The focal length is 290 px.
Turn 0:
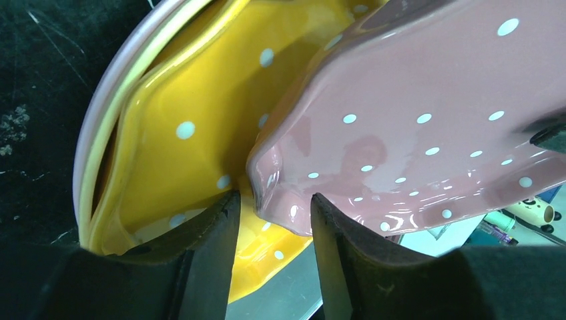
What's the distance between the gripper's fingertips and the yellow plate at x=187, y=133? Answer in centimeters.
6.1 centimeters.
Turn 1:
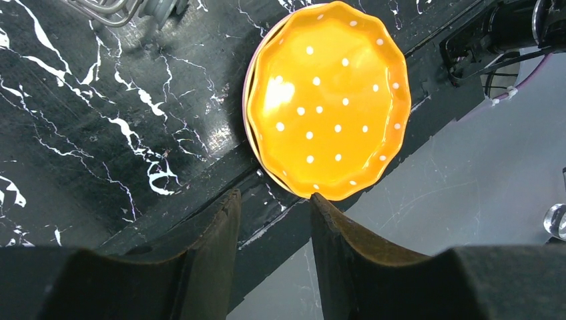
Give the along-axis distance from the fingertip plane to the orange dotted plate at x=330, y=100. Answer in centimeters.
16.2 centimeters.
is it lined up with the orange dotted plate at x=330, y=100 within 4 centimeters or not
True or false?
False.
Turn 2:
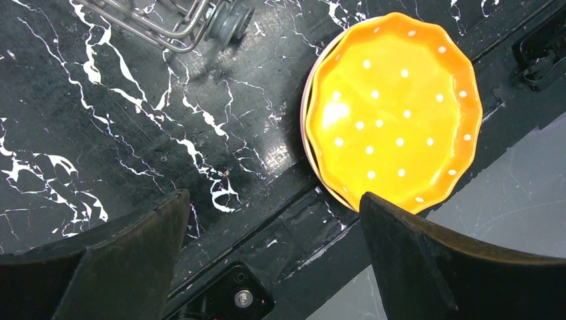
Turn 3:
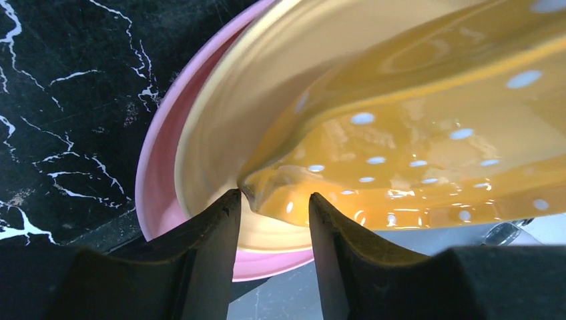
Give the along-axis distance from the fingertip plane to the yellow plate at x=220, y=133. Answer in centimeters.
1.3 centimeters.
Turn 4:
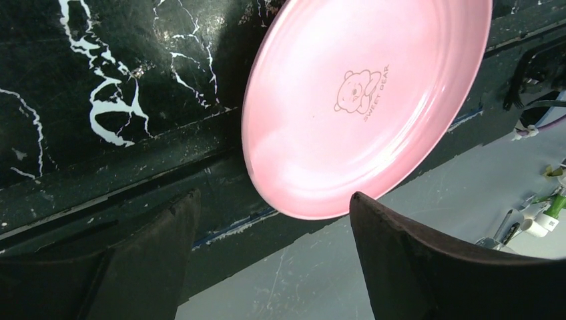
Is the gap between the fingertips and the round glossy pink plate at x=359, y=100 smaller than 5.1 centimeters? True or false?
False.
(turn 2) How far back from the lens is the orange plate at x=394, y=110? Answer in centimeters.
29.1 centimeters.
